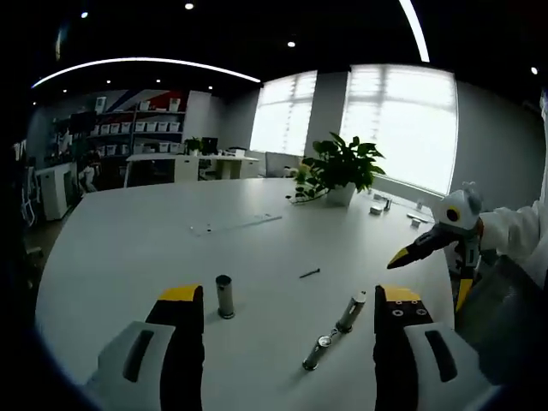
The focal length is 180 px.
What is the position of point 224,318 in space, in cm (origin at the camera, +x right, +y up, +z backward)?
(-8.3, -14.7, -20.4)

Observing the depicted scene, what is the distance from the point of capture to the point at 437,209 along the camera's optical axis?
1.67 m

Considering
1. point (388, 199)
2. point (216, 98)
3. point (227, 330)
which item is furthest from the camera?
point (216, 98)

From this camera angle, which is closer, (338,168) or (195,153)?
(338,168)

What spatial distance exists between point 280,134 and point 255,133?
87.5 cm

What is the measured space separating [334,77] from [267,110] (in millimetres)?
1804

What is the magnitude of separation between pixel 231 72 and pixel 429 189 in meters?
4.20

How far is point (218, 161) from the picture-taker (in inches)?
146.77

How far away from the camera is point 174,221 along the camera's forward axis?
1.436 feet

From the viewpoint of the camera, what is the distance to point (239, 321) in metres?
0.20

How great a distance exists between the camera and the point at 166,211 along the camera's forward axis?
482 mm

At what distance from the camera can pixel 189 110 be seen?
13.442 ft

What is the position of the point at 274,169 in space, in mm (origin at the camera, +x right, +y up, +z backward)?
(-111, 384, -1732)

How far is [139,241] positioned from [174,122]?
198.62 inches

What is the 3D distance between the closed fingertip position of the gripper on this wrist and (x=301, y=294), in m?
0.18

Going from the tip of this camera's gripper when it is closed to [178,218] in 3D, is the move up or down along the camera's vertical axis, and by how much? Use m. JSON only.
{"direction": "up", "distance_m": 0.032}

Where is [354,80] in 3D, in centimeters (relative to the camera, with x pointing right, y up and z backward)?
(109.4, 205.3, -218.1)

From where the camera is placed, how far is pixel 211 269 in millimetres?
297

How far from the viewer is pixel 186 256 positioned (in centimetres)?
31.1

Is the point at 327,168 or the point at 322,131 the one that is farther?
the point at 322,131

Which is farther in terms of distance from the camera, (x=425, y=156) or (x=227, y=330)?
(x=425, y=156)

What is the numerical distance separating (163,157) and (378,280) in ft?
9.82

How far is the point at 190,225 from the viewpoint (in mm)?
434

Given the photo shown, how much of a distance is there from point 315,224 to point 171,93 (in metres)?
5.65

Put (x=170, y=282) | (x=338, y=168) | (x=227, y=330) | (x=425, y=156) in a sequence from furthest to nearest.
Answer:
1. (x=425, y=156)
2. (x=338, y=168)
3. (x=170, y=282)
4. (x=227, y=330)

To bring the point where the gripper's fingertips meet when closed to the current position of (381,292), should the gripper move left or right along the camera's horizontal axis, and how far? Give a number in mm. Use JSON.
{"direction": "right", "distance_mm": 56}

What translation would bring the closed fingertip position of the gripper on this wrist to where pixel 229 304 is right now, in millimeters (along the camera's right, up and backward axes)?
(-76, -63, -85)
